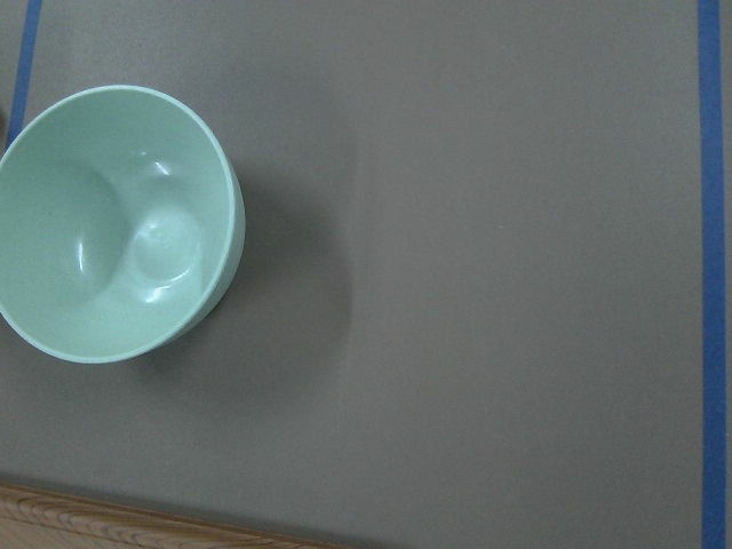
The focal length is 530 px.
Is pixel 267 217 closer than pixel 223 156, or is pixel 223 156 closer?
pixel 223 156

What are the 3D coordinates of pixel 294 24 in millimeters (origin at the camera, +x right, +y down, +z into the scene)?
(-43, -150, 315)

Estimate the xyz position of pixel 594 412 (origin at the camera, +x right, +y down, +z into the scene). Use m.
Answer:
(0.111, 0.066, 0.259)

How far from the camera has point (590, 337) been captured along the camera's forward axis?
0.264 metres

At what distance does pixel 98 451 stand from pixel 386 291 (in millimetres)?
187

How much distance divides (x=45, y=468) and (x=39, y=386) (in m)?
0.047

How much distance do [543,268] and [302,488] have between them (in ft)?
0.557

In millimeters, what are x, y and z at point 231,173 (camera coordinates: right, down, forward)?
(-63, -49, 248)

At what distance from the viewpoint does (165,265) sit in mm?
301

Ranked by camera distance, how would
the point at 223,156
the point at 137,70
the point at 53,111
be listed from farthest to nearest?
the point at 137,70 > the point at 53,111 > the point at 223,156

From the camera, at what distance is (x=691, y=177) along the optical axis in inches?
10.44

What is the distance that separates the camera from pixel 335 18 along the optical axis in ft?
1.020

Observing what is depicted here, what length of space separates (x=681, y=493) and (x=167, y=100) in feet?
1.002

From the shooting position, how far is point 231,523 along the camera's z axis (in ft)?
0.929

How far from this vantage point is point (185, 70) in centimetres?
32.3

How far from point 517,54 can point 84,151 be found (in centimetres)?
23.9

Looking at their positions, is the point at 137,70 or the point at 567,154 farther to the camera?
the point at 137,70

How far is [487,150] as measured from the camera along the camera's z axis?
285mm

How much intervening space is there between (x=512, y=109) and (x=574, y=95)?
3.2 centimetres

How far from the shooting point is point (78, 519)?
284 mm

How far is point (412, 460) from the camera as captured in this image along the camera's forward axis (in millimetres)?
271

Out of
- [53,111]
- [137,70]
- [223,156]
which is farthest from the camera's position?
[137,70]

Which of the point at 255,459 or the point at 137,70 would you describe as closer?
the point at 255,459
